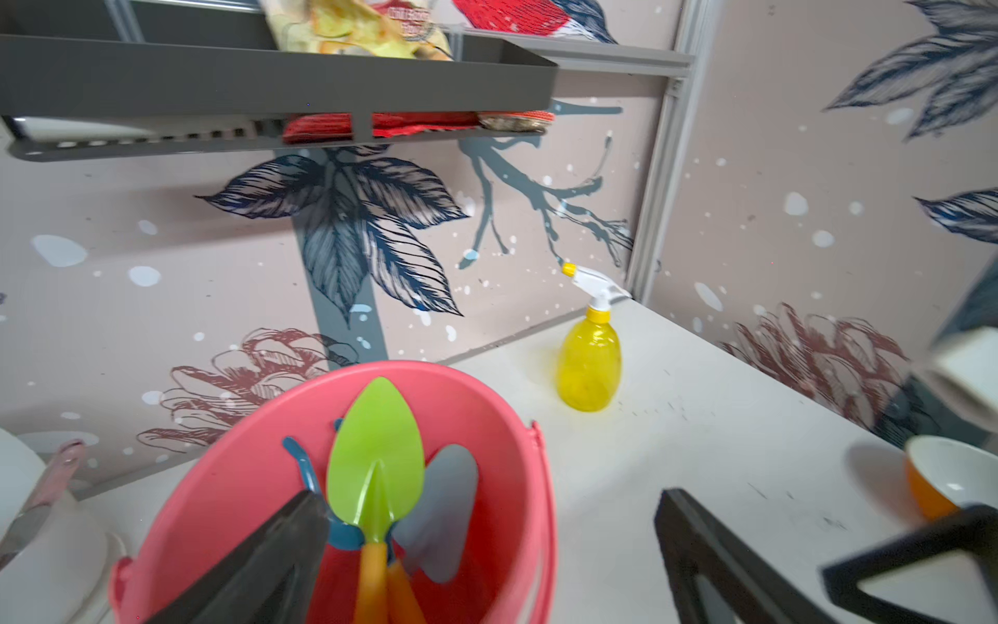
> Does the lime-green plastic spade @ (376, 458) sit on the left-hand side of the gripper in this picture? Reply YES or NO.
YES
> Does the pink bucket @ (244, 479) sit on the left-hand side of the gripper in this picture? Reply YES or NO.
YES
> How far does the TCP still need to travel forward to reach the level of the pink bucket @ (244, 479)? Report lengths in centimeters. Just the number.
9.3
> Along the tool's pointing axis, how far past the tip is the lime-green plastic spade @ (376, 458)? Report lengths in centimeters. Just the number.
13.1
